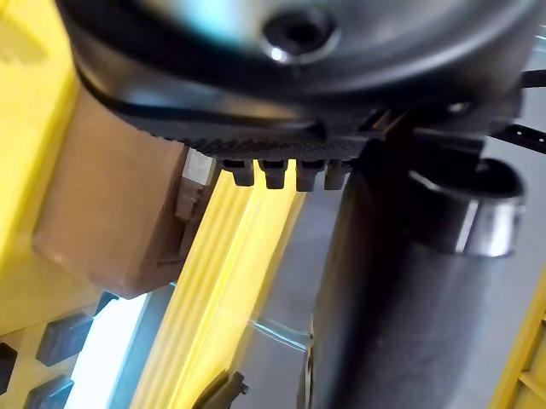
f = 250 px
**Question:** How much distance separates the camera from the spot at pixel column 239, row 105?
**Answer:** 0.047 m

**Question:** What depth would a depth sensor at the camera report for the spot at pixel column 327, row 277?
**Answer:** 0.063 m

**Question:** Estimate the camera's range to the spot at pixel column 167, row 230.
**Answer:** 0.576 m

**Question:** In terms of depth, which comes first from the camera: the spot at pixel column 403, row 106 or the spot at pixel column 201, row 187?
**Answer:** the spot at pixel column 403, row 106

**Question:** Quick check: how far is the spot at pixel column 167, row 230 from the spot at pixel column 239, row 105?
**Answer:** 0.589 m

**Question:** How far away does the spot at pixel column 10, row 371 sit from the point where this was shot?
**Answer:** 0.614 m

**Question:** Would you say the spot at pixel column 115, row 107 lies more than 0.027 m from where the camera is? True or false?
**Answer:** true

